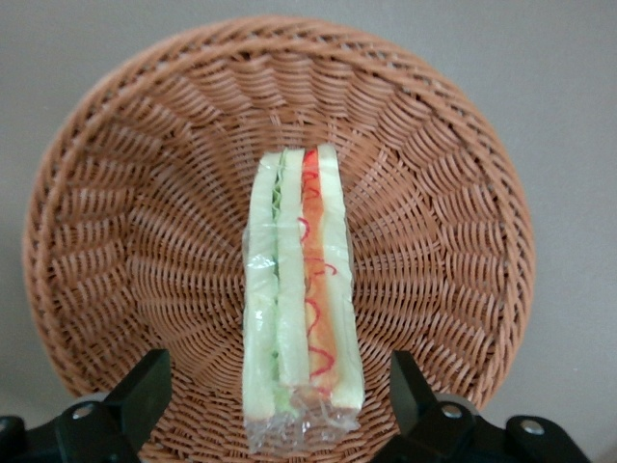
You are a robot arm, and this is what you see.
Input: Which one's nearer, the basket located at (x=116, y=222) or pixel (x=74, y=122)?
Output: Pixel (x=74, y=122), I think.
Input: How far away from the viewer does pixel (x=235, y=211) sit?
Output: That's 24.9 centimetres.
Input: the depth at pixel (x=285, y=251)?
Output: Maybe 17.4 centimetres.
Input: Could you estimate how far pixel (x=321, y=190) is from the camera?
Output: 19.9 centimetres or so.
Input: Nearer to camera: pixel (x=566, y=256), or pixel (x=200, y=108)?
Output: Pixel (x=200, y=108) is the nearer one.
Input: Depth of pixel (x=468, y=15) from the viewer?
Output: That's 22.6 centimetres.
